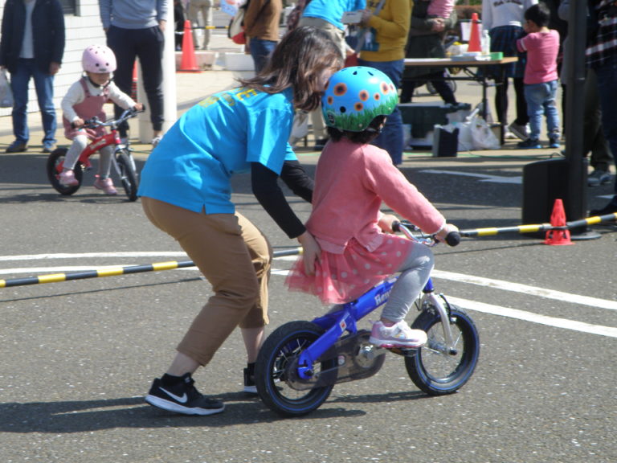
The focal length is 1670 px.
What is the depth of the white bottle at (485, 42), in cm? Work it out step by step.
Endpoints: (486, 29), (486, 54)
True size: about 33.9 cm
Size in pixels = 54 - 29 = 25 px
Distance = focal length * true size / size in pixels = 1670 * 33.9 / 25 = 2264.5 cm
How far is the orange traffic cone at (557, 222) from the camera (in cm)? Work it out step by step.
Endpoints: (556, 199), (567, 245)
True size: about 35.5 cm
Size in pixels = sqrt((567 - 556)^2 + (245 - 199)^2) = 47 px
Distance = focal length * true size / size in pixels = 1670 * 35.5 / 47 = 1261.4 cm
